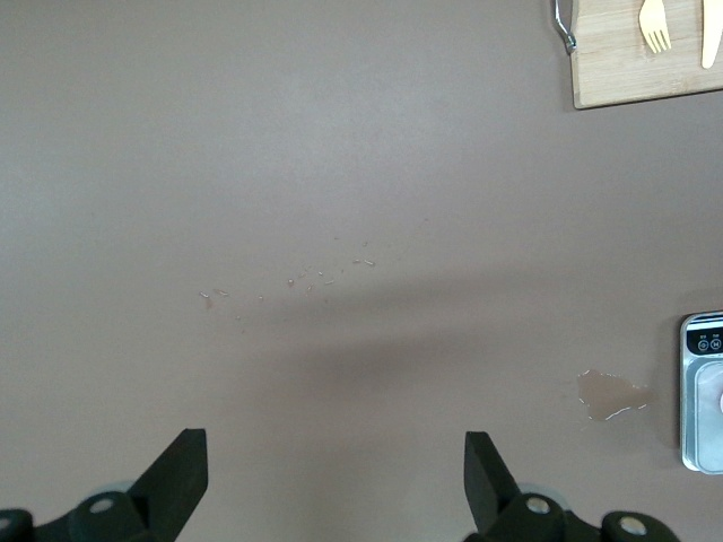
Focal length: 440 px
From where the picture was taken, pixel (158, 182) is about 0.510 meters away.
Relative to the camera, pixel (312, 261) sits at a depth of 0.524 meters.
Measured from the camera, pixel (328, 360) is 0.547 meters away.
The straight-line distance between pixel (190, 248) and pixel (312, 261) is 0.147 meters.
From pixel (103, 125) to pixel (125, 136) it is 0.028 meters.
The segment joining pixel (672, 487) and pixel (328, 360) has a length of 0.484 meters.
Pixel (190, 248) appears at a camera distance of 0.524 meters.
